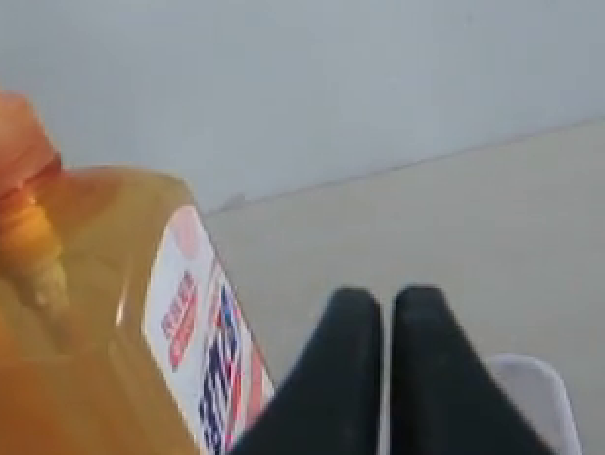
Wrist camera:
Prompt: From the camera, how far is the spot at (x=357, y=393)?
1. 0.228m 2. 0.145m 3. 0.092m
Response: 3. 0.092m

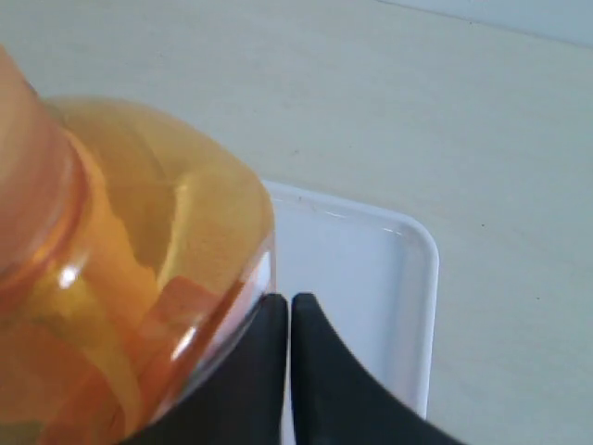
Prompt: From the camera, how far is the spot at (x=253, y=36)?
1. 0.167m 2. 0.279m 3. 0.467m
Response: 3. 0.467m

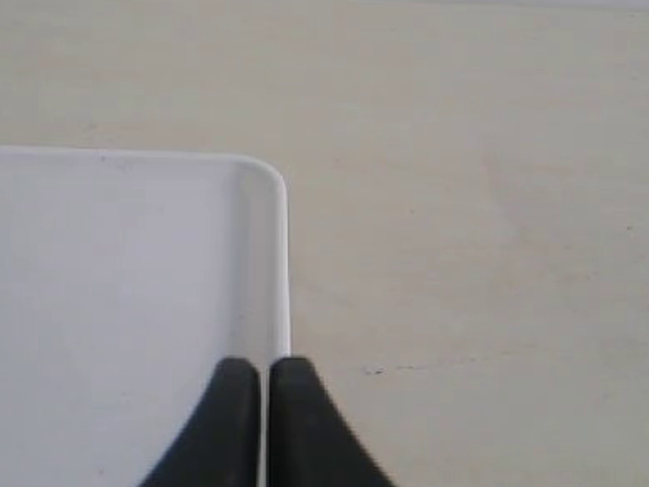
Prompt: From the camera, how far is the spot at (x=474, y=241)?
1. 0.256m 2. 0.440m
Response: 2. 0.440m

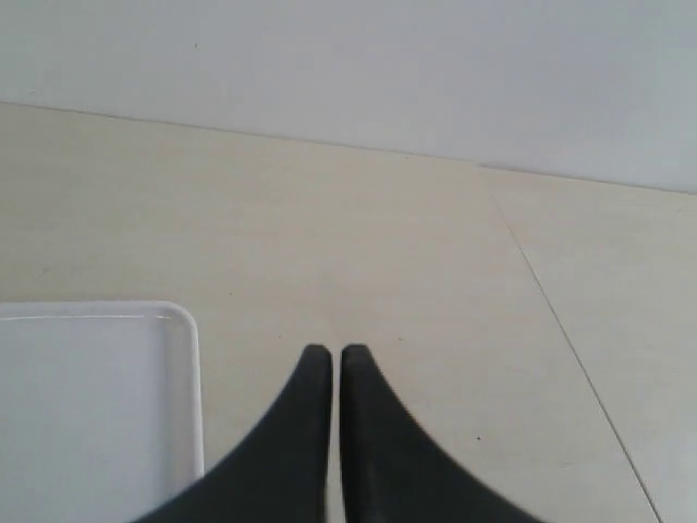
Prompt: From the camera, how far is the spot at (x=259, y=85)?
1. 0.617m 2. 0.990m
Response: 1. 0.617m

